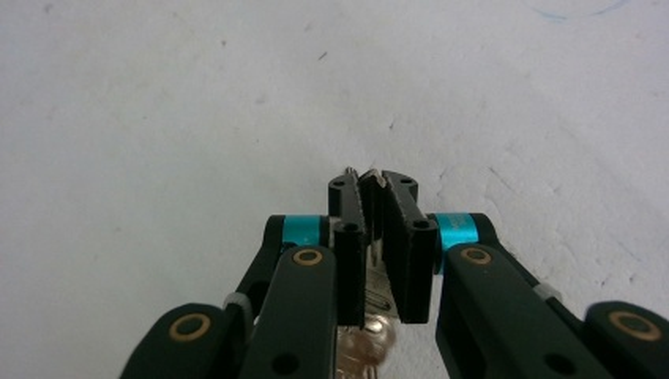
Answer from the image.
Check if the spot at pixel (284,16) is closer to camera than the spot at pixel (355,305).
Nope.

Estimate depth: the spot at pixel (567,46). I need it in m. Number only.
0.143

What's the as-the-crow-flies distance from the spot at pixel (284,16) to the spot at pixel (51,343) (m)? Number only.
0.168

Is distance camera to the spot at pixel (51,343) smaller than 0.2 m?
Yep.

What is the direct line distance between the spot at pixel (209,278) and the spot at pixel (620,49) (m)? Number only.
0.194

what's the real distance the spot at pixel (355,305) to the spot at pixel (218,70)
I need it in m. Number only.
0.119

